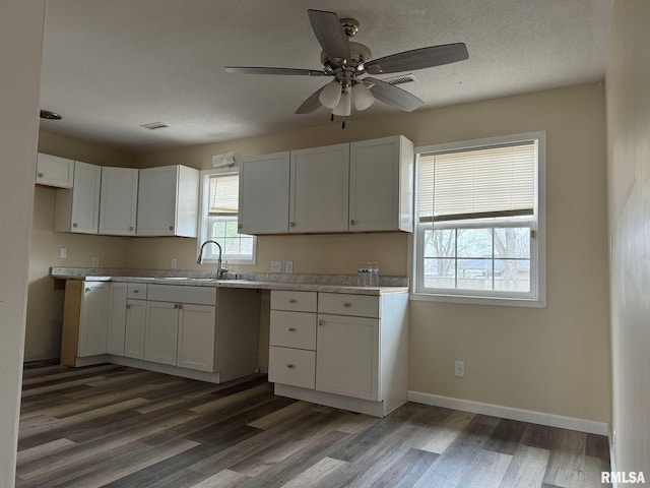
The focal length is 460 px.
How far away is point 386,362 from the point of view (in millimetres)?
3371

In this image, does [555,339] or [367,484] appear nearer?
[367,484]

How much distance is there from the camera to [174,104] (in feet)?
12.8

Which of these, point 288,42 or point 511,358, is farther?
point 511,358

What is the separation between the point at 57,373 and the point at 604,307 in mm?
4636

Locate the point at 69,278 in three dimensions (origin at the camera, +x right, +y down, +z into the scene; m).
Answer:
(-2.65, 0.35, 4.77)

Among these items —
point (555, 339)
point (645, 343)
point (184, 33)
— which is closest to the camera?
point (645, 343)

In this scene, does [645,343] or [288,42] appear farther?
[288,42]

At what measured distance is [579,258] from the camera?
3.16 meters

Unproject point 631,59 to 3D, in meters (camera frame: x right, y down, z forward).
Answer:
(0.94, -0.57, 1.41)

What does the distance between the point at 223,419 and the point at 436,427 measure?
1.44 metres

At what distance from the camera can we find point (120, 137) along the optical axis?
199 inches

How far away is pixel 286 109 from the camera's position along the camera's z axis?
3.96m

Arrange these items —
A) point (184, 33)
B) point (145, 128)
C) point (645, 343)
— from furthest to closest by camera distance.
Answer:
1. point (145, 128)
2. point (184, 33)
3. point (645, 343)

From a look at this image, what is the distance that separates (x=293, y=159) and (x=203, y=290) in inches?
56.9

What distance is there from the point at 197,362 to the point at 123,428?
1.23 m

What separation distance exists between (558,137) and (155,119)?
11.4ft

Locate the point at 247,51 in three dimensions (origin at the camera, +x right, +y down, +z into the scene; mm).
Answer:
(-493, -1222, 2916)

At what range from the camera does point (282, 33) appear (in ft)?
8.75

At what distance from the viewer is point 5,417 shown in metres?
1.07

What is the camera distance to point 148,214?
5.18 metres

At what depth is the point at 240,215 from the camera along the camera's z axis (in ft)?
14.6

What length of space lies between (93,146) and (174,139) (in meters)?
1.12
